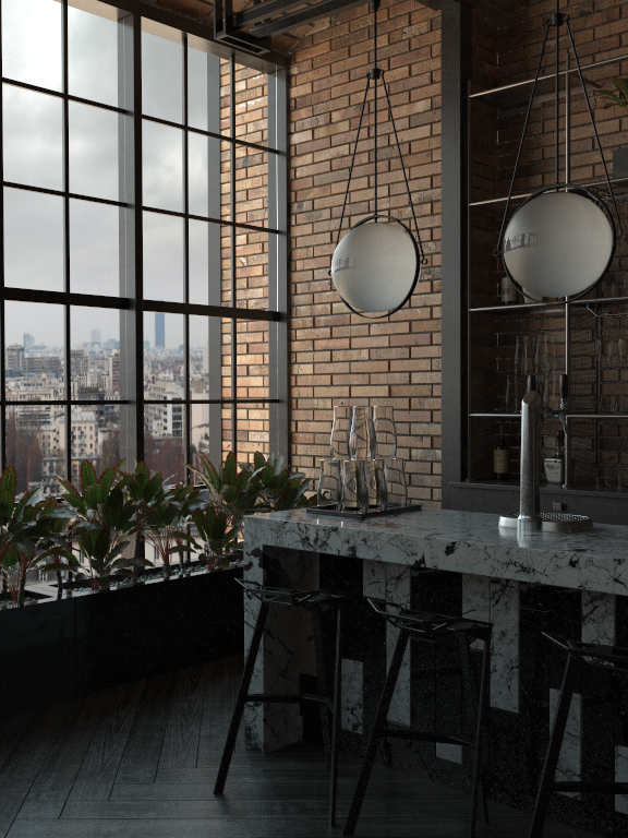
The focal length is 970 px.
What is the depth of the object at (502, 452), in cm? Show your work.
Endpoints: (500, 425), (500, 480)
Real size ~ 30.3 cm
Apparent size = 480 - 425 = 55 px
Depth = focal length * real size / apparent size = 970 * 30.3 / 55 = 534.4 cm
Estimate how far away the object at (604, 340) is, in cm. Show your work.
Endpoints: (605, 311), (607, 362)
Real size ~ 25.3 cm
Apparent size = sqrt((607 - 605)**2 + (362 - 311)**2) = 51 px
Depth = focal length * real size / apparent size = 970 * 25.3 / 51 = 481.2 cm
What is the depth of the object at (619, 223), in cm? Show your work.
Endpoints: (614, 198), (621, 241)
Real size ~ 22.5 cm
Apparent size = sqrt((621 - 614)**2 + (241 - 198)**2) = 44 px
Depth = focal length * real size / apparent size = 970 * 22.5 / 44 = 496.0 cm
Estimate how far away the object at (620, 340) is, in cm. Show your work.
Endpoints: (621, 318), (621, 363)
Real size ~ 22.6 cm
Apparent size = 363 - 318 = 45 px
Depth = focal length * real size / apparent size = 970 * 22.6 / 45 = 487.2 cm
